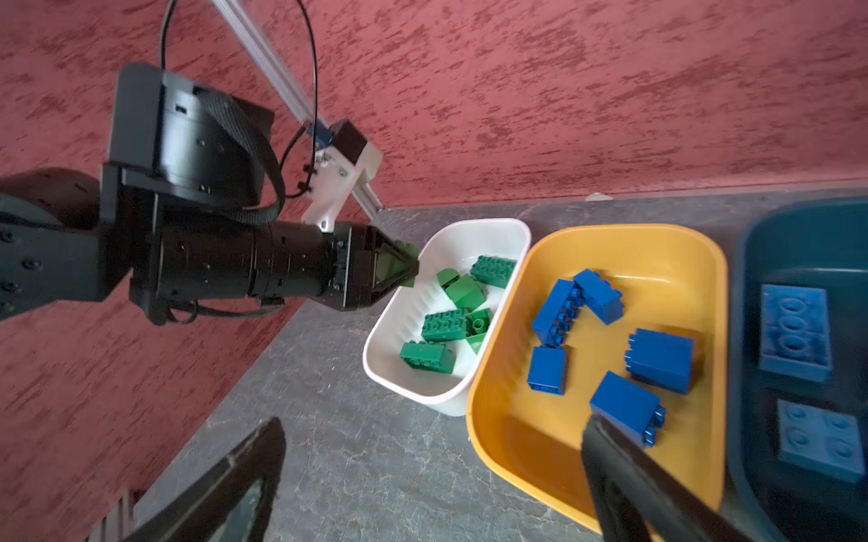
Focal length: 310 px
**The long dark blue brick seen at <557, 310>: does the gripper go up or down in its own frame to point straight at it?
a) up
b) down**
b)

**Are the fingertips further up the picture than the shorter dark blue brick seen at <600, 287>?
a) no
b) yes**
a)

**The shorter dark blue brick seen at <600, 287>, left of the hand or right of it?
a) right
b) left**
a)

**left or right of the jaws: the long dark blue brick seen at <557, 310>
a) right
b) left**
a)

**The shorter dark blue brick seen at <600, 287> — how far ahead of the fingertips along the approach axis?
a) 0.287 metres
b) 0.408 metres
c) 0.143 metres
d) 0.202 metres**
d)

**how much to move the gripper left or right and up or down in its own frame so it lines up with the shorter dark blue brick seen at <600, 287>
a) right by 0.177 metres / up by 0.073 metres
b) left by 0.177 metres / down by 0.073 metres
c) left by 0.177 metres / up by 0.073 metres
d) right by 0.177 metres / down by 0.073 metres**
d)

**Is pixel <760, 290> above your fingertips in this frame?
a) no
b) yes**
b)

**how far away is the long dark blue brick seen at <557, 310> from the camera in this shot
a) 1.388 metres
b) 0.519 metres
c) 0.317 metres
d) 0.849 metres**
c)

